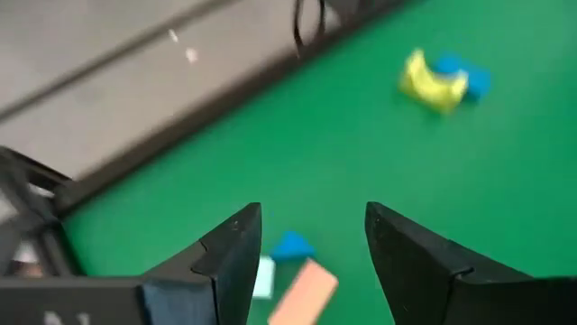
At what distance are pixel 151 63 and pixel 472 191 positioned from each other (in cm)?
147.3

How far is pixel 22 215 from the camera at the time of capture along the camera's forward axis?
0.798ft

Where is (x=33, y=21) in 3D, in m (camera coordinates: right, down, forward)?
(-1.311, -0.734, 1.476)

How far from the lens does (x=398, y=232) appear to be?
7.9 cm

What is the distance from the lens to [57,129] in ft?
4.13

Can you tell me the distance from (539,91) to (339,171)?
0.24 meters

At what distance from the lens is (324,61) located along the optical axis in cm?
32.5

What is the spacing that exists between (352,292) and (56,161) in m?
1.42

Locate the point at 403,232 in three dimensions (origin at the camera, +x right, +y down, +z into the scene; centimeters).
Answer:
(3.0, 1.8, 7.7)

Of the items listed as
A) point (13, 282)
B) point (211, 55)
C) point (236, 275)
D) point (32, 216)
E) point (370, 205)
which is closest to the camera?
point (13, 282)

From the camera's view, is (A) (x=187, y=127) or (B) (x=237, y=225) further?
(A) (x=187, y=127)

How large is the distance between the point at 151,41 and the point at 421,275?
1.65 metres

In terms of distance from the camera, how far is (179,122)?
0.30 m

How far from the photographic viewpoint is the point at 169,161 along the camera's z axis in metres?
0.29

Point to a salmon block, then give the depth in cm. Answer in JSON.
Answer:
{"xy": [303, 291], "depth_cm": 23.7}

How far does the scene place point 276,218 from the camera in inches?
10.50

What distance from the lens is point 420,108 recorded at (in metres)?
0.30

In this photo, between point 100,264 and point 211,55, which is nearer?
point 100,264
